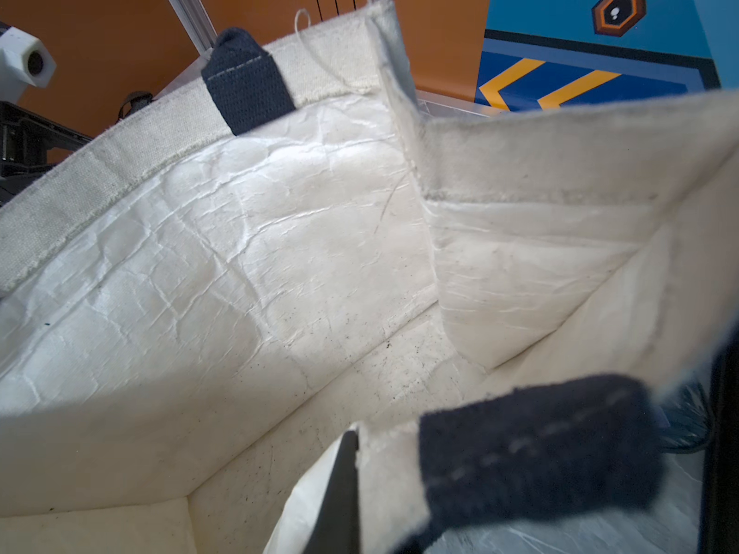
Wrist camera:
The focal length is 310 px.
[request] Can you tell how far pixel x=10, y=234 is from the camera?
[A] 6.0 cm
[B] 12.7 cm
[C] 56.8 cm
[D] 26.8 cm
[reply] B
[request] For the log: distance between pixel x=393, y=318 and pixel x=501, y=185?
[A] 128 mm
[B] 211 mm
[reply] B
